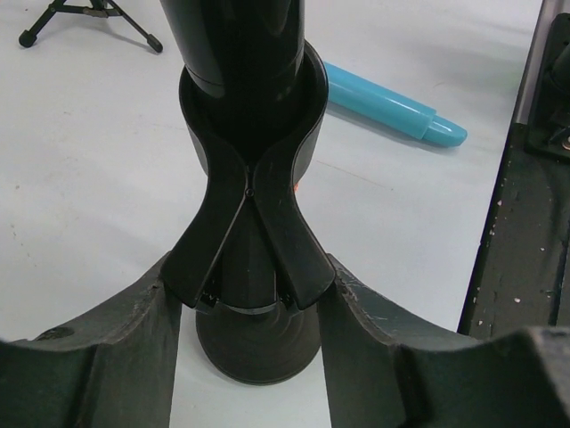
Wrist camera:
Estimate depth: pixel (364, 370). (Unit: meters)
Looks like 0.076 meters.

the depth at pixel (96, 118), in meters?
It's about 0.432 meters away.

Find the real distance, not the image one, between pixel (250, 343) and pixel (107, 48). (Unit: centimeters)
Somewhere around 41.7 centimeters.

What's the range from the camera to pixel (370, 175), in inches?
I'd say 15.3 inches.

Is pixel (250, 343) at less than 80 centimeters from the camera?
yes

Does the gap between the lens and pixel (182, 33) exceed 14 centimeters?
no

